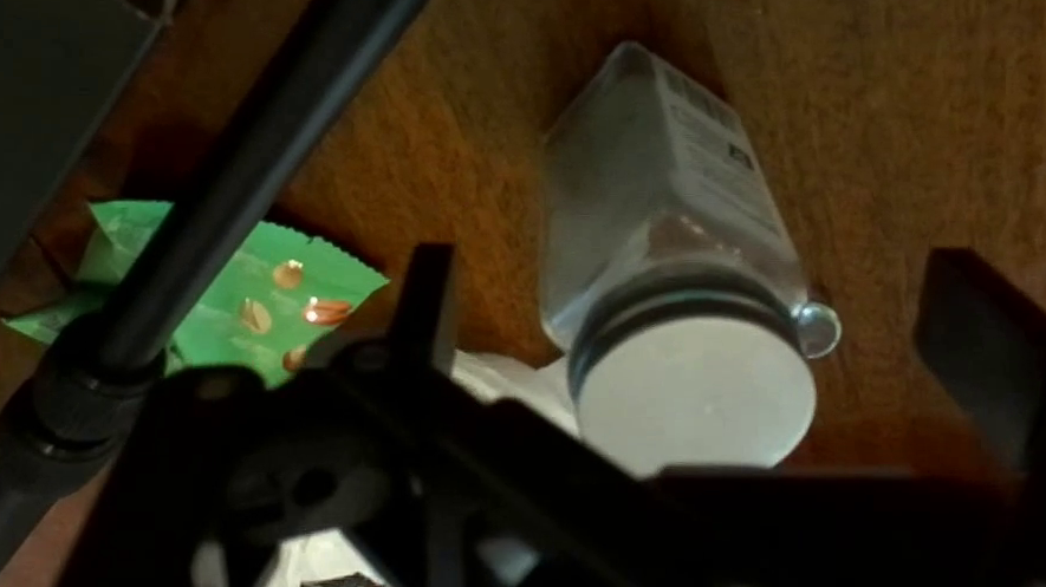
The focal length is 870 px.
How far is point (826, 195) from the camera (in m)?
0.252
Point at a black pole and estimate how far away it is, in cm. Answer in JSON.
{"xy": [349, 50], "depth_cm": 17.5}
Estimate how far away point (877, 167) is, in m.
0.247
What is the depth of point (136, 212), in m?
0.233
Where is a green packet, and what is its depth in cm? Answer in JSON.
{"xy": [266, 286], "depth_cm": 26.0}
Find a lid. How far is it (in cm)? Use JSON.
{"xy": [697, 393], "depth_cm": 15.7}
